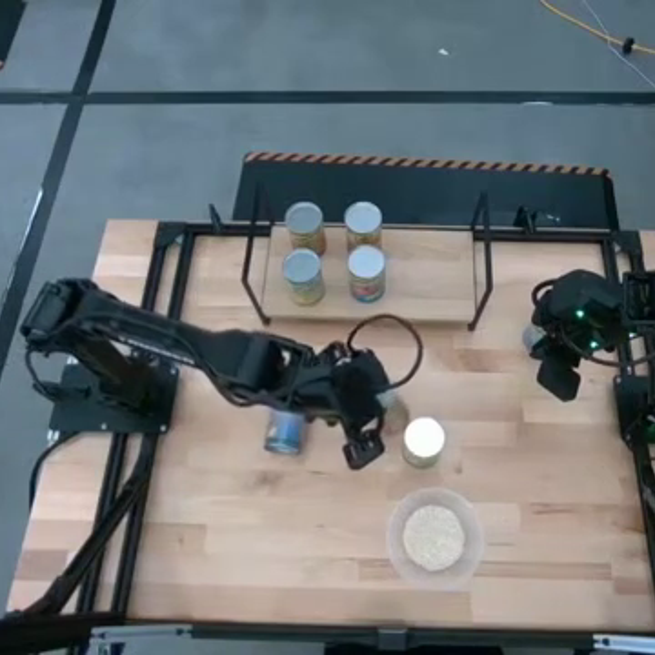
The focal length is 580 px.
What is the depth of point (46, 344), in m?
0.67
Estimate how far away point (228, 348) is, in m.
0.66
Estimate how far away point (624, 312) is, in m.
0.71
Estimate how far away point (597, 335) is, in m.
0.78
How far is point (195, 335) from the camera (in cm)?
65.8
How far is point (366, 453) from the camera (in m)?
0.73
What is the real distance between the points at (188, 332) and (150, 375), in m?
0.33
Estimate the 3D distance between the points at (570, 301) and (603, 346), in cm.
11.3
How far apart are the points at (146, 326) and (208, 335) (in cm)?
6.7
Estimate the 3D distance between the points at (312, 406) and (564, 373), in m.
0.36
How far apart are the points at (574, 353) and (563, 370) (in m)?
0.04
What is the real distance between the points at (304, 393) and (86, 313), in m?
0.25
